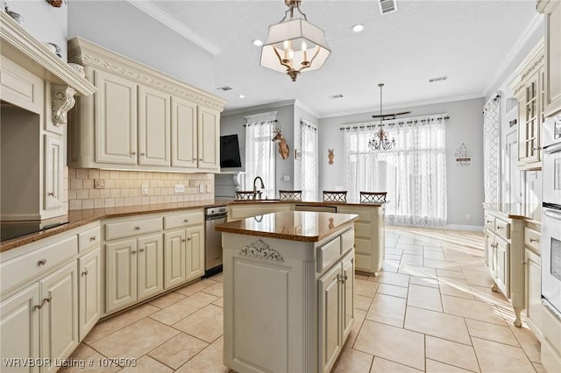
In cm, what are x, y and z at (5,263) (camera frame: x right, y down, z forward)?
(-124, 35, 120)

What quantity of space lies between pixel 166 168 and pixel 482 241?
19.2 feet

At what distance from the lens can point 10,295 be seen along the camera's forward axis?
1.23m

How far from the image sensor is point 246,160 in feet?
23.7

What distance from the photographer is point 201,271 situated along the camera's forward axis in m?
3.22

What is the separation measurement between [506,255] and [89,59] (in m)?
4.19

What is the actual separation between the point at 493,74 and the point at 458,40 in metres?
1.94

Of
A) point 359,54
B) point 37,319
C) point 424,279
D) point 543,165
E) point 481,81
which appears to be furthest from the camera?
point 481,81

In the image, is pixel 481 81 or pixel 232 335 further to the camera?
pixel 481 81

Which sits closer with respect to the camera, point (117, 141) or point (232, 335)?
point (232, 335)

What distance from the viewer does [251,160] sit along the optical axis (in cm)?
715

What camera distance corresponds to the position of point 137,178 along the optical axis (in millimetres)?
3117

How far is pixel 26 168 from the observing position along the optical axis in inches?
73.7

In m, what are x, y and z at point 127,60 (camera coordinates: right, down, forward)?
(-1.57, -1.29, 2.71)

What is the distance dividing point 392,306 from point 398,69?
405 centimetres

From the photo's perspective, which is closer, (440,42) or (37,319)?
(37,319)

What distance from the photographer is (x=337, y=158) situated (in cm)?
780

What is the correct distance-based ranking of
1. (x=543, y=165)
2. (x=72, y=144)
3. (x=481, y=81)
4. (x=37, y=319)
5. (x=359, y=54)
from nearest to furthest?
1. (x=37, y=319)
2. (x=543, y=165)
3. (x=72, y=144)
4. (x=359, y=54)
5. (x=481, y=81)

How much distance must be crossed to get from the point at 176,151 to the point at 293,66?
6.33 ft

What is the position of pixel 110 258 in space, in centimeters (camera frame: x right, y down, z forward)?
(-146, 62, 228)

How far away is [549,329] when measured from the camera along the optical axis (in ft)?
5.17

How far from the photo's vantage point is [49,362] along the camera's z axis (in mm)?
1490

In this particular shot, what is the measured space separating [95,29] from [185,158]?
5.17 ft
